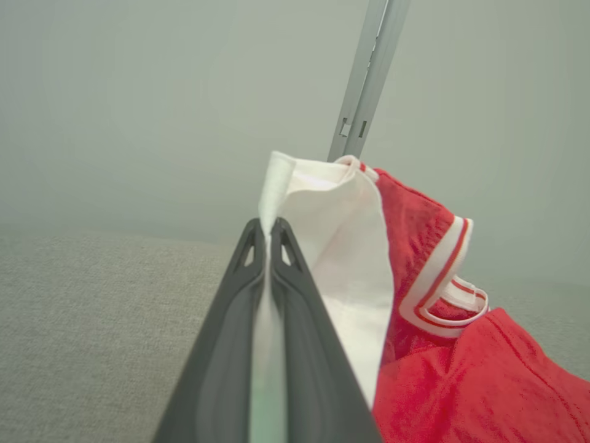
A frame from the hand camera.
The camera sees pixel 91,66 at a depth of 48.5cm.
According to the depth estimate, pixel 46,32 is 44.4cm from the camera.
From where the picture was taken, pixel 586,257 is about 93.1cm away.
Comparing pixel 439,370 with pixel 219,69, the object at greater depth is pixel 219,69.
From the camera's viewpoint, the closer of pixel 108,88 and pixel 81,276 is pixel 81,276.
